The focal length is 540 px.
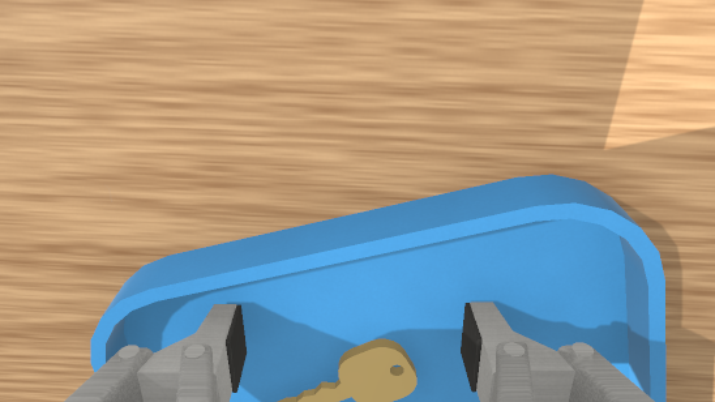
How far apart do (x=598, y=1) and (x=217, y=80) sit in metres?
0.083

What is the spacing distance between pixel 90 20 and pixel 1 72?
0.085ft

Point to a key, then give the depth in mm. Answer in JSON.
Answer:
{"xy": [362, 379], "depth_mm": 153}

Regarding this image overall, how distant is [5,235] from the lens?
141 mm

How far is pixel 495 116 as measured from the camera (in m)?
0.127

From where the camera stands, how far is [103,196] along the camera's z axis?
0.446ft

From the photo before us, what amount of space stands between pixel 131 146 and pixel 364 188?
58 mm

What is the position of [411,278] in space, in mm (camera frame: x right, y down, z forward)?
(14, 20, 143)

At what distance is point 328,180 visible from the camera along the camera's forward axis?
0.440 feet

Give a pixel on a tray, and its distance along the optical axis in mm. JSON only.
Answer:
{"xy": [415, 290], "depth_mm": 144}

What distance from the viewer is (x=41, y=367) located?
161 mm

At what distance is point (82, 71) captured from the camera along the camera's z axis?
0.401 feet

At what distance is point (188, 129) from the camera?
0.128m

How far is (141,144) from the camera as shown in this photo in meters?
0.130

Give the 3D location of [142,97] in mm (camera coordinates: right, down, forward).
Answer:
(-50, -24, 125)
